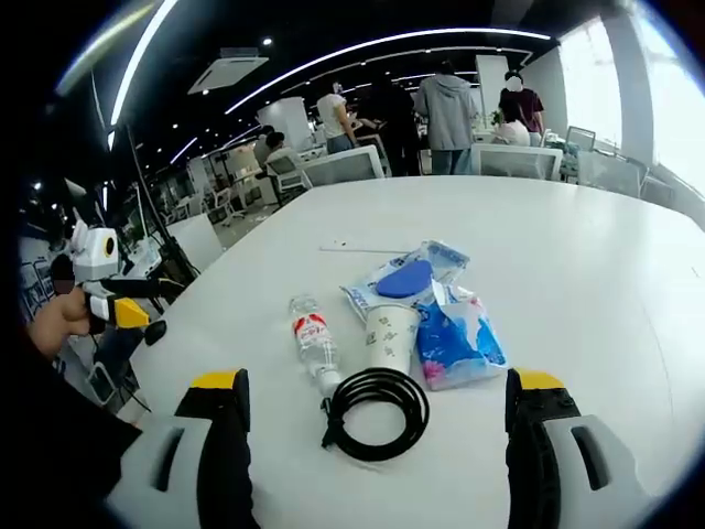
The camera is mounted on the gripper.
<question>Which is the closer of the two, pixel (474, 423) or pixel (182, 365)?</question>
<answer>pixel (474, 423)</answer>
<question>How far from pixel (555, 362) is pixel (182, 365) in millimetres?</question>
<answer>670 millimetres</answer>
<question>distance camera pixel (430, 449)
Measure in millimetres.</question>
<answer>195 millimetres</answer>
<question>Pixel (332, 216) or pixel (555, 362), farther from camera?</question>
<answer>pixel (332, 216)</answer>
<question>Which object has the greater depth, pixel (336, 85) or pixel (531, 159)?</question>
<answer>pixel (336, 85)</answer>
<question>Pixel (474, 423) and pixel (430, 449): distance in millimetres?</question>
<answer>58 millimetres</answer>
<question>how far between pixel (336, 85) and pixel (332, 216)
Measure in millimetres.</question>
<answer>5124 millimetres</answer>
